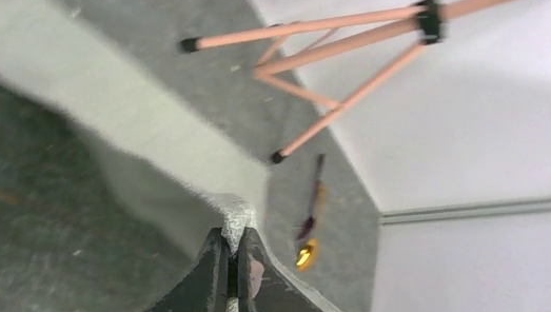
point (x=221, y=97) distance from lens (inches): 26.8
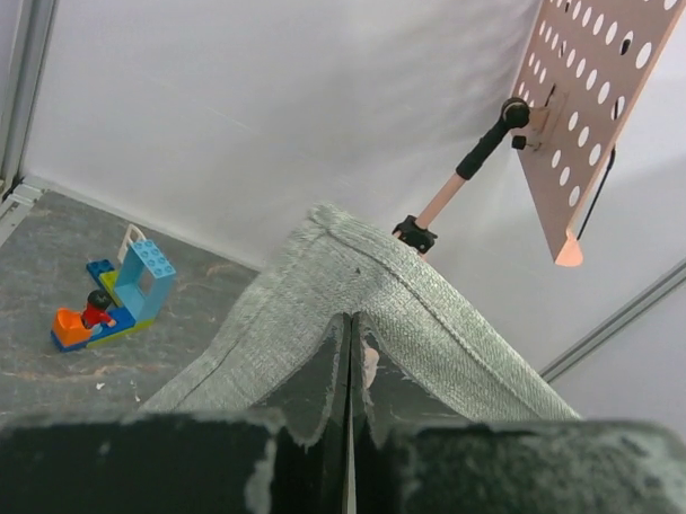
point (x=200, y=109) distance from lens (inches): 30.0
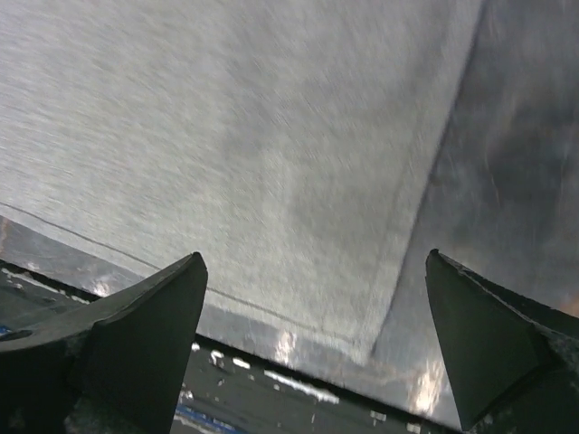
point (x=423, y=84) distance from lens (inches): 5.8
